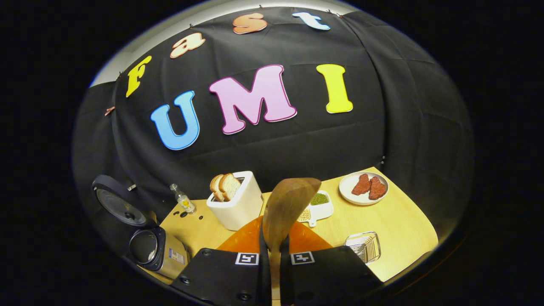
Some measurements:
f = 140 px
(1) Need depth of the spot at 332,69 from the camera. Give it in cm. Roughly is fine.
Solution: 52
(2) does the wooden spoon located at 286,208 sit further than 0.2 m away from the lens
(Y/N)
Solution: N
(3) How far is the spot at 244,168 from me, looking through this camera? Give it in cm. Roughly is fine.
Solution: 68
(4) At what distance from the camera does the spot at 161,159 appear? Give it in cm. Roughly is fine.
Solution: 60
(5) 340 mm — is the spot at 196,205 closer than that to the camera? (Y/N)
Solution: N
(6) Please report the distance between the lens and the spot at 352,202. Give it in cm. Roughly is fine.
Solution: 39
